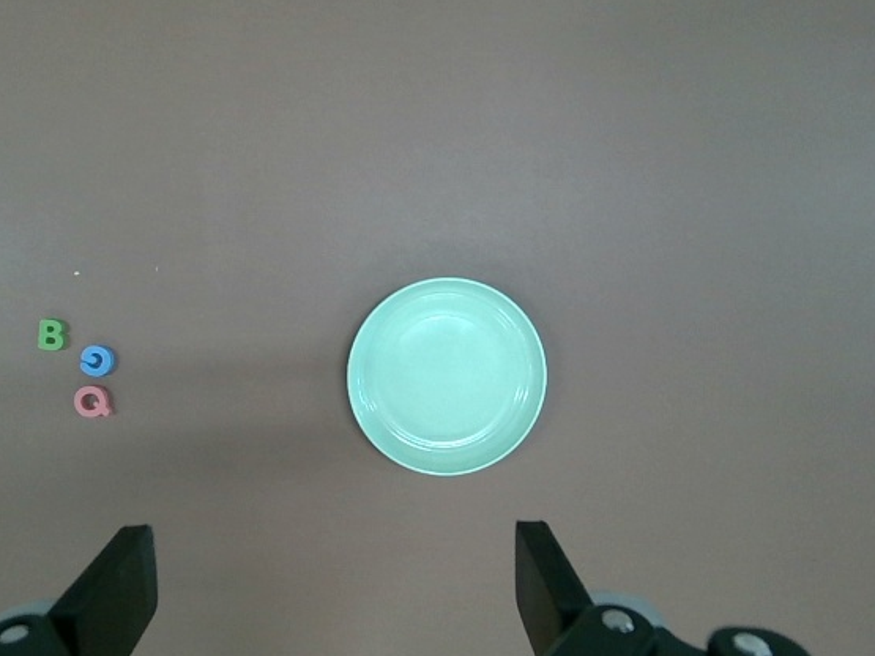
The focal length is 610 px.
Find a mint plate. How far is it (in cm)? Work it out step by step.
Location: (446, 376)
Edges: (347, 376), (547, 376)
Size in pixels = 547 - 347 = 200 px
True size ≈ 19.8 cm
Distance from the camera = focal length × true size / size in pixels = 610 × 19.8 / 200 = 60.4 cm
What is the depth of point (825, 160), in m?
0.618
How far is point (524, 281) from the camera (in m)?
0.621
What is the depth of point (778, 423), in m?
0.633
